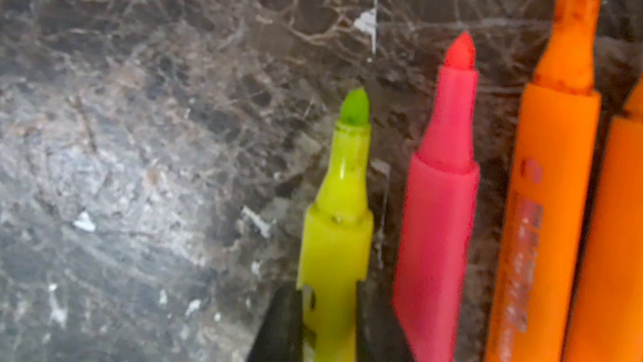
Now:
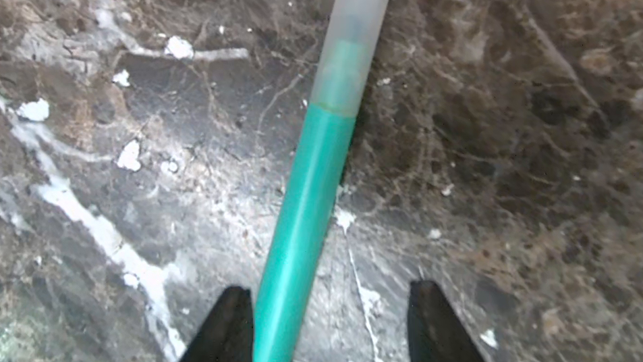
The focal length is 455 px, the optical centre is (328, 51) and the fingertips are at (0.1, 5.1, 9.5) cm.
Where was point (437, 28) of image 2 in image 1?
out of view
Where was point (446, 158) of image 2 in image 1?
out of view
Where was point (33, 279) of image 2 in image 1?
out of view
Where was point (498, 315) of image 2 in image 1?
[86, 189]
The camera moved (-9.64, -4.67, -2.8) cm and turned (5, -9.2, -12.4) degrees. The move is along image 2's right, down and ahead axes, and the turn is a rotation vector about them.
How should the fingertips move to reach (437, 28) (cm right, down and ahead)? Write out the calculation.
Match in image 1: out of view, so can't triangulate
Estimated depth ≈ 13.9 cm
Right of the camera = (x - centre x) * depth / focal length = (437 - 328) * 13.9 / 455 = 3.3 cm
Down from the camera = (y - centre y) * depth / focal length = (28 - 51) * 13.9 / 455 = -0.7 cm
Offset = (right, down, depth) - fingertips = (3.3, -0.7, 13.9) - (0.1, 5.1, 9.5) = (3.2, -5.8, 4.4) cm
Would the fingertips close on that exact spot? no
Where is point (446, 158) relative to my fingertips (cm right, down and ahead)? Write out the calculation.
Match in image 1: out of view, so can't triangulate
Estimated depth ≈ 14.0 cm
Right of the camera ≈ 3.6 cm
Down from the camera ≈ 3.1 cm
Offset = (right, down, depth) - fingertips = (3.6, 3.1, 14.0) - (0.1, 5.1, 9.5) = (3.5, -2.0, 4.5) cm
Would the fingertips close on that exact spot? no
